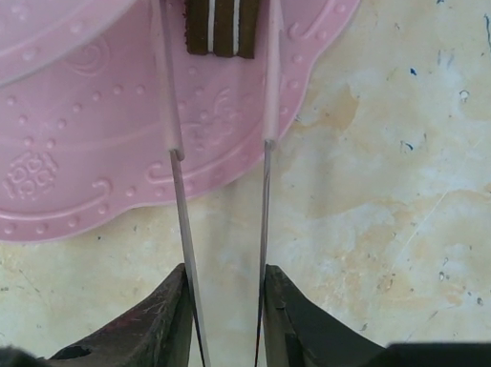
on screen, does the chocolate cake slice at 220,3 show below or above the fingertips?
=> above
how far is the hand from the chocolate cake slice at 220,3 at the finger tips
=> ~4.4 in
